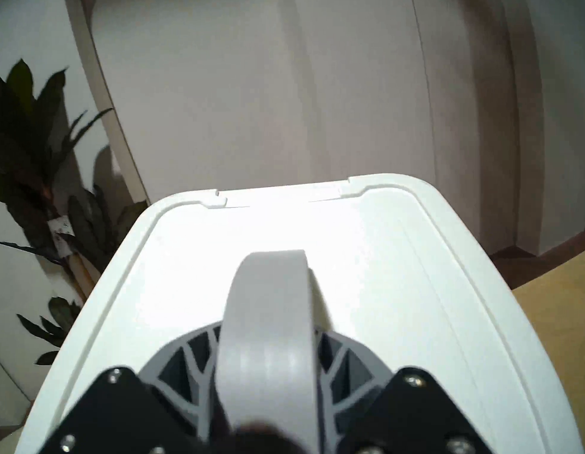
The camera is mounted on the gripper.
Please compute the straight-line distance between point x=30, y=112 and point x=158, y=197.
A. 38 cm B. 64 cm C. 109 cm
B. 64 cm
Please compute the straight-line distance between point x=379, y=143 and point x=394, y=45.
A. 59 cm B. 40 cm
B. 40 cm
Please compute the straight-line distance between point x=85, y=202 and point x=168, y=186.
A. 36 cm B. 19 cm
A. 36 cm
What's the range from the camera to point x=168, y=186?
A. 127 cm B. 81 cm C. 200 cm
A. 127 cm
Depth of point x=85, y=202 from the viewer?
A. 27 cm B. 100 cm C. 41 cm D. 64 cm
B. 100 cm
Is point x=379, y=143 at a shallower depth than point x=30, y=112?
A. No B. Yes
A. No
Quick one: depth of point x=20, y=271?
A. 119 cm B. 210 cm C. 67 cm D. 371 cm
A. 119 cm
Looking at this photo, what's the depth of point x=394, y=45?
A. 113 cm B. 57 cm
A. 113 cm
